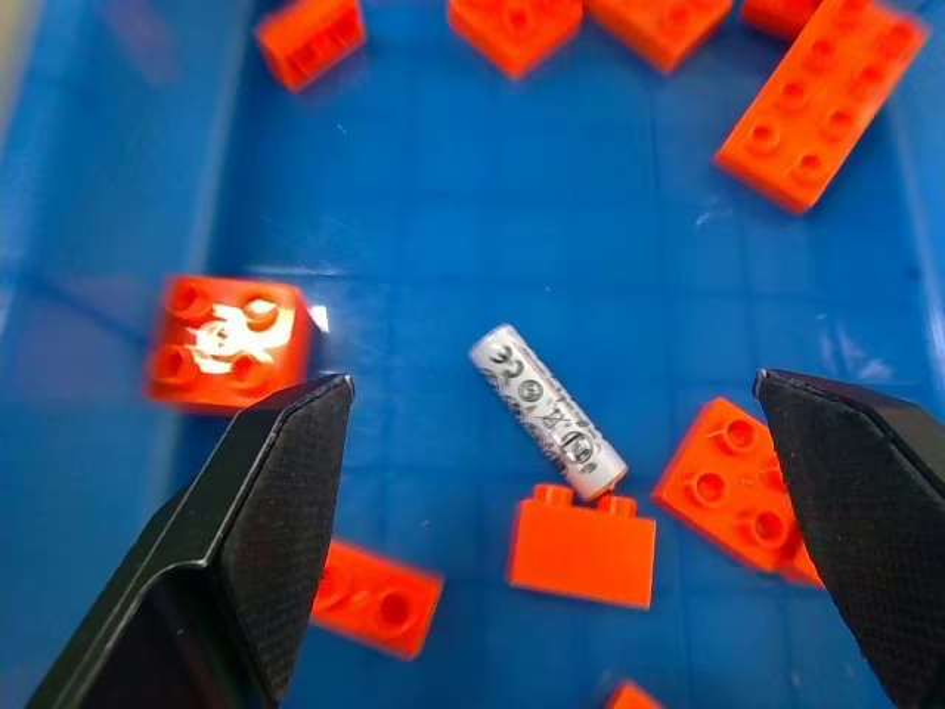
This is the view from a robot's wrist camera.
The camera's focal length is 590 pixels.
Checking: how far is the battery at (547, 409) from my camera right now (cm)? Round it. 15 cm
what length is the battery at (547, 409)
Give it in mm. 50 mm
